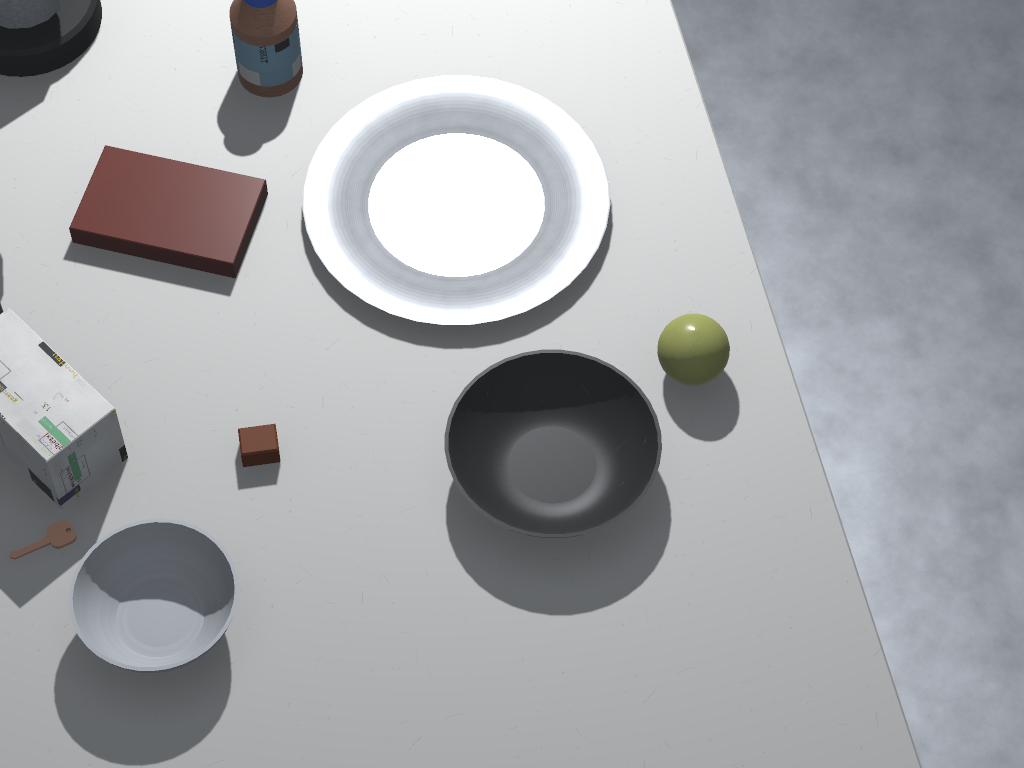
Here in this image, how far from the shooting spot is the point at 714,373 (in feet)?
5.999

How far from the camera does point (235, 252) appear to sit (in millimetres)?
1896

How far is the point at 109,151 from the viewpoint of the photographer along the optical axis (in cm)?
194.8

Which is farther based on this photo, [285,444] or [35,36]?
[35,36]

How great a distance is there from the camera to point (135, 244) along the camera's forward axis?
6.245 ft

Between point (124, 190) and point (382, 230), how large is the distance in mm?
214

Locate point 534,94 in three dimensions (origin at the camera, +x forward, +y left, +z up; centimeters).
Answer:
(199.2, -1.9, 24.5)

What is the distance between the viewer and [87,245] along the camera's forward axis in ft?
6.312

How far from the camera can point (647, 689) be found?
1723 mm

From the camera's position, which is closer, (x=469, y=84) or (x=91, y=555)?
(x=91, y=555)

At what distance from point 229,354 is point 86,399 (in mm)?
149

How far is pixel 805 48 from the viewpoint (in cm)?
284.5

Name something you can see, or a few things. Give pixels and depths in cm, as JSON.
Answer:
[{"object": "plate", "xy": [456, 200], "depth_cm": 194.7}, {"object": "bowl", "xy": [553, 443], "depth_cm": 182.6}]

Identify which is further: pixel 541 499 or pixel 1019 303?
pixel 1019 303

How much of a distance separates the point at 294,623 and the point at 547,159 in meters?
0.466

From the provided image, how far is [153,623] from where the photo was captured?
5.720ft

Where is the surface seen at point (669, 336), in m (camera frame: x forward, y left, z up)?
(1.826, -0.122, 0.037)

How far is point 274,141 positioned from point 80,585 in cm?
45.2
